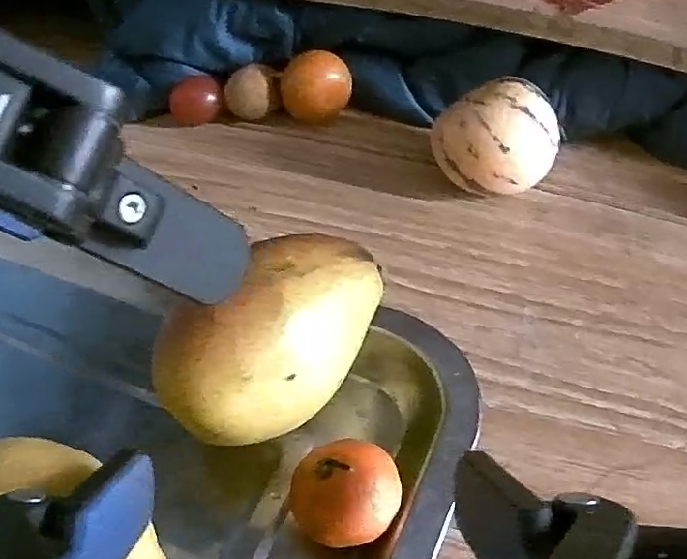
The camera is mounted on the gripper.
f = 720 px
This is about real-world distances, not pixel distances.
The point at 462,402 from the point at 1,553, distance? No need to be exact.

152 mm

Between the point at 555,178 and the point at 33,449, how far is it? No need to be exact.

232 mm

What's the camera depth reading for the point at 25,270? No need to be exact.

259 mm

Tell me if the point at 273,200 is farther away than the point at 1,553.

yes

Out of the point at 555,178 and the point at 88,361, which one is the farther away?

the point at 555,178

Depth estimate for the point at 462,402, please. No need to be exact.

207 mm

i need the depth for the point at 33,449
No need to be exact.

155 mm

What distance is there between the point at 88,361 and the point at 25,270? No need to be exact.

55 mm

